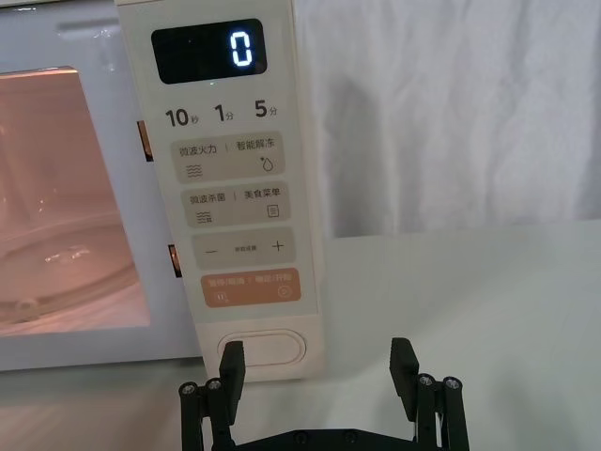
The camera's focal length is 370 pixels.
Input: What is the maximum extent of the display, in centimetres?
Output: Roughly 5.2 centimeters.
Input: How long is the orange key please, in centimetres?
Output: Roughly 5.9 centimeters.
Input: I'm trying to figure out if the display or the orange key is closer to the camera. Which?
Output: It looks like the display is nearer.
